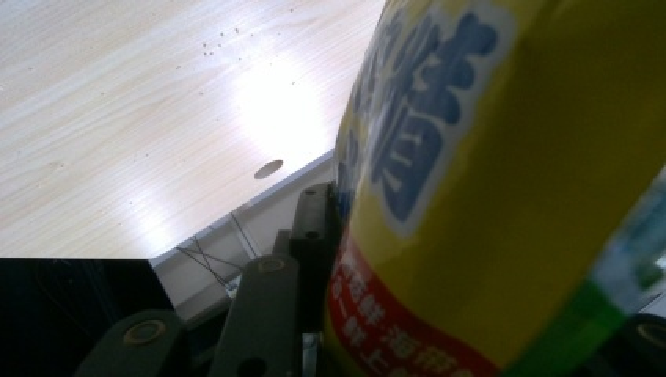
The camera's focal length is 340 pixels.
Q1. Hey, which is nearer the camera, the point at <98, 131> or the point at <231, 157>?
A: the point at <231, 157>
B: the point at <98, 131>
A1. B

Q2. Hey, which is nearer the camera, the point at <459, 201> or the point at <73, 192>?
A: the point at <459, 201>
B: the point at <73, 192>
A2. A

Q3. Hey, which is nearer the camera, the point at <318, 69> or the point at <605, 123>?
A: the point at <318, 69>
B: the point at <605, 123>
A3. B

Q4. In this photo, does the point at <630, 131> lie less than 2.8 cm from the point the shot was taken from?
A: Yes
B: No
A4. B

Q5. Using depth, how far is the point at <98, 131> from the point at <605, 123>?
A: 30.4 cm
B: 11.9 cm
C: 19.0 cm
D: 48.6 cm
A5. A

